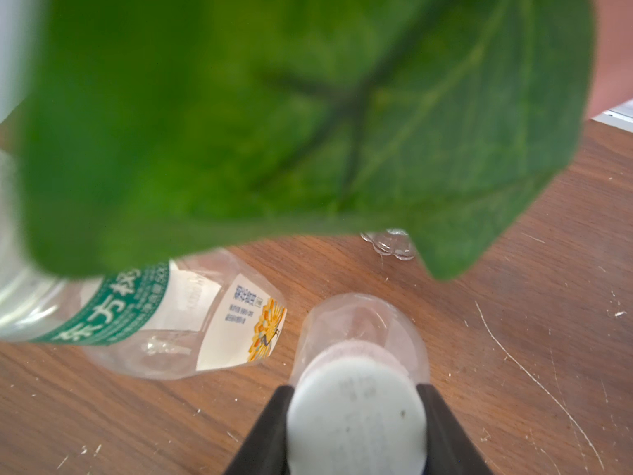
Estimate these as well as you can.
How far should you strafe to line up with the white cap at <355, 421>? Roughly is fine. Spell it out.
right by three millimetres
